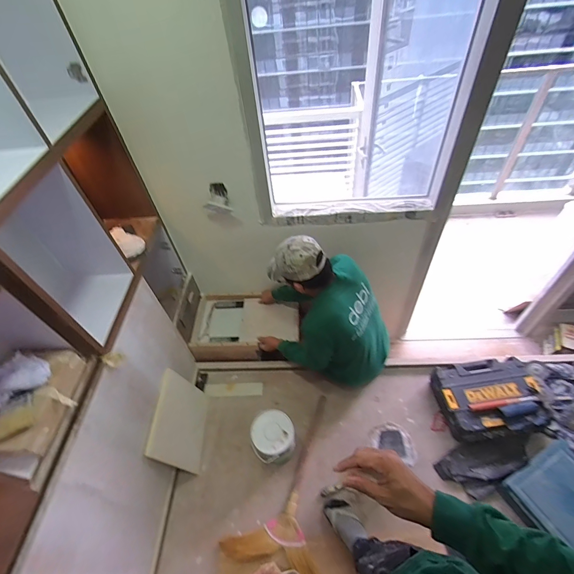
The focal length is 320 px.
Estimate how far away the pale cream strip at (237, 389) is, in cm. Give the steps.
Edges: (204, 390), (263, 389)
Real span ≈ 31.5 cm
Span in pixels = √((263 − 204)² + (390 − 389)²) = 59 px
Distance = focal length × real span ÷ span in pixels = 320 × 31.5 ÷ 59 = 170.8 cm
